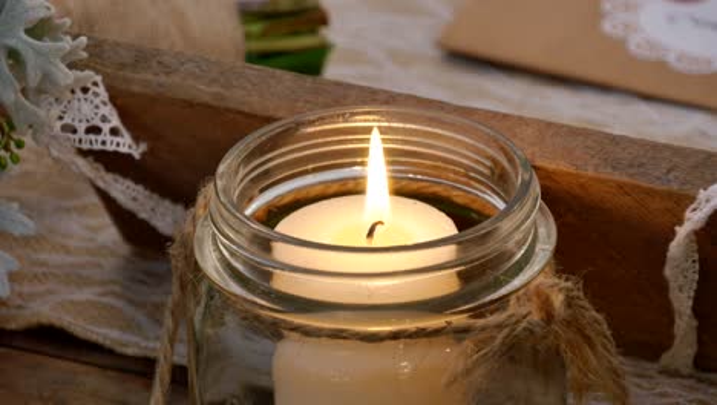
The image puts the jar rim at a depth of 403 mm.
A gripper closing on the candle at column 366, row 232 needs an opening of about 48 mm.
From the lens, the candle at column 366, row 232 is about 448 mm away.
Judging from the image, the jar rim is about 80 mm long.
